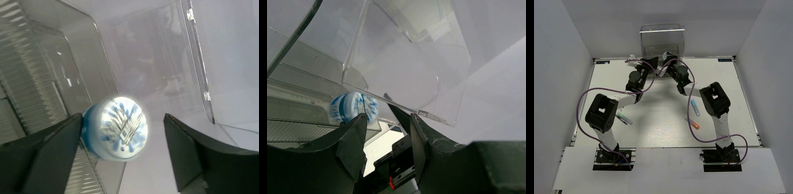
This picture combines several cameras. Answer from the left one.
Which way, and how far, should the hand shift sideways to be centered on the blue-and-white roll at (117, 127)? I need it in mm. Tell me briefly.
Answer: Maybe 6 mm to the left.
